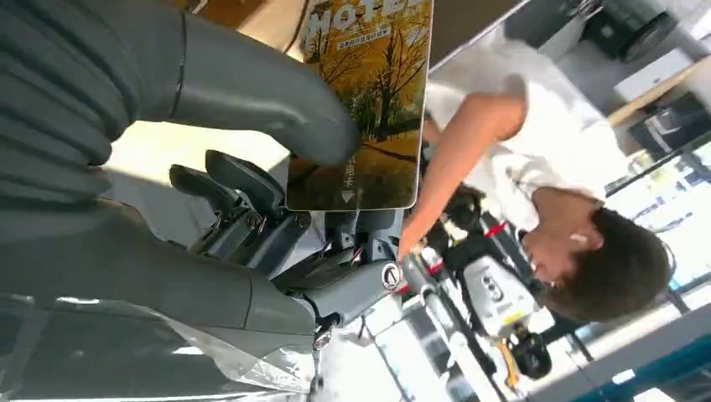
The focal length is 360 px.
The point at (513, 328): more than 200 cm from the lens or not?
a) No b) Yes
a
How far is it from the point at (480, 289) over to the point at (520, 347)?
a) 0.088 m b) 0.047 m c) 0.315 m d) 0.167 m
c
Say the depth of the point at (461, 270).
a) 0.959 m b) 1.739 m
b
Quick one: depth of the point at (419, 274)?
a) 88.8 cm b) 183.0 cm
b
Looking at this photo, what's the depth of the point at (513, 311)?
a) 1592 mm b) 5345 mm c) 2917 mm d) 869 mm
a
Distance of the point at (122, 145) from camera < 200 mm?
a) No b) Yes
a
